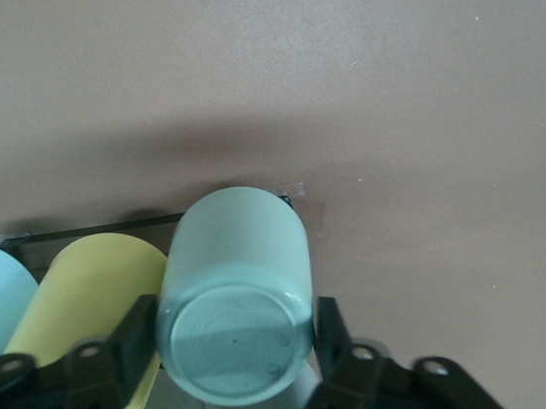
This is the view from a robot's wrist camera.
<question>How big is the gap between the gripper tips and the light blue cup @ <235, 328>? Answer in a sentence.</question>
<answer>From the fingertips, the distance to the light blue cup @ <235, 328> comes to 3.4 cm.</answer>
